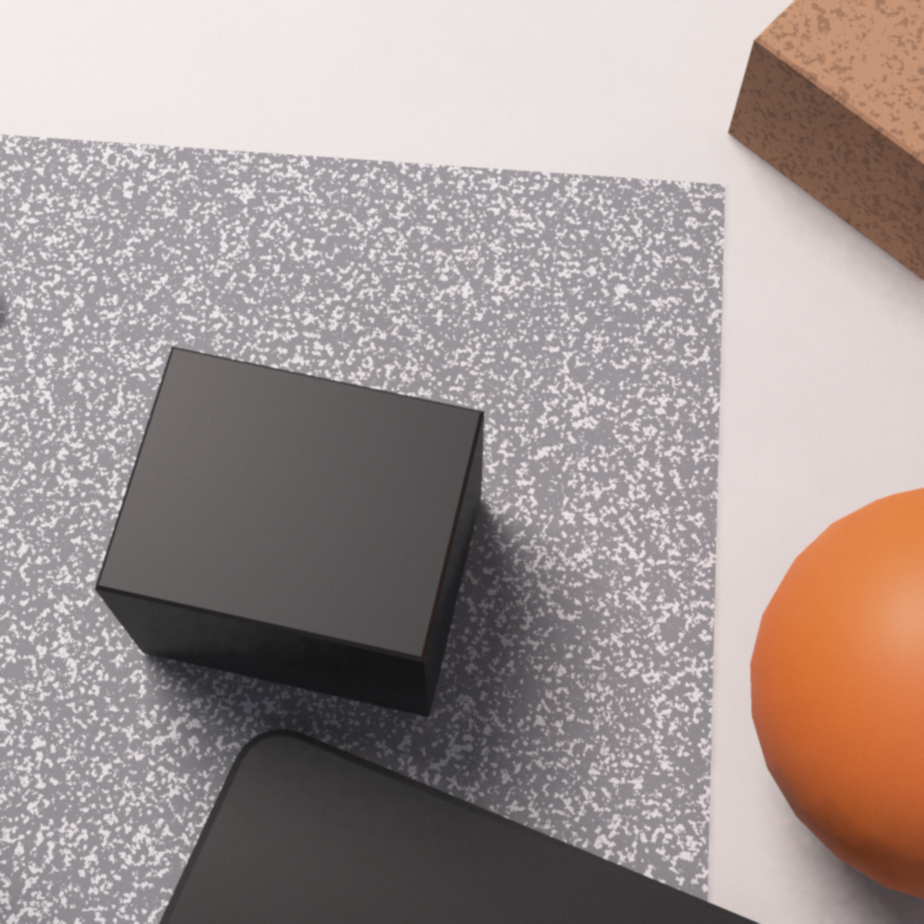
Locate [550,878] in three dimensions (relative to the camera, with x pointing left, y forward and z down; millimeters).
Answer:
(-18, 338, 87)

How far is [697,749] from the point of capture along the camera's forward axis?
1.167 ft

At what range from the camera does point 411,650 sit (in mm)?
310

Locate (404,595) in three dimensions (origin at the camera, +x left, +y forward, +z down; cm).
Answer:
(1.1, 31.4, 2.6)

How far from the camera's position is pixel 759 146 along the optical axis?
1.329ft

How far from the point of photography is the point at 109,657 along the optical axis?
1.191 ft

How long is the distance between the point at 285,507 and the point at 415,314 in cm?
8.9

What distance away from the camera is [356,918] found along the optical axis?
1.099ft

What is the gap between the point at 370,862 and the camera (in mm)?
339

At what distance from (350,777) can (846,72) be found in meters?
0.194

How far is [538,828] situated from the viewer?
0.350m

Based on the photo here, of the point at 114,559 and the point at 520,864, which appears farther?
the point at 520,864

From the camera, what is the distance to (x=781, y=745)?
310 millimetres

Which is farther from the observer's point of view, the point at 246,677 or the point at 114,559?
the point at 246,677

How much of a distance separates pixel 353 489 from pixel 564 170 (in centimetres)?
12.7

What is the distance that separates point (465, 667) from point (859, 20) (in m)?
0.175

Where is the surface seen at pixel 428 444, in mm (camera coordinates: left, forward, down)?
(7, 325, -3)

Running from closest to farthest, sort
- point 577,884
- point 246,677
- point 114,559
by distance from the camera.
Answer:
point 114,559 < point 577,884 < point 246,677

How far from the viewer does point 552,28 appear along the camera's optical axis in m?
0.424

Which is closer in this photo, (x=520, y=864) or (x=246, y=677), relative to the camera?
(x=520, y=864)

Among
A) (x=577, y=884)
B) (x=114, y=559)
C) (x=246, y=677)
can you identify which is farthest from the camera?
(x=246, y=677)

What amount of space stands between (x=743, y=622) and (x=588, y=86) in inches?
5.75

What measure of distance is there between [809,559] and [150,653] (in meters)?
0.147
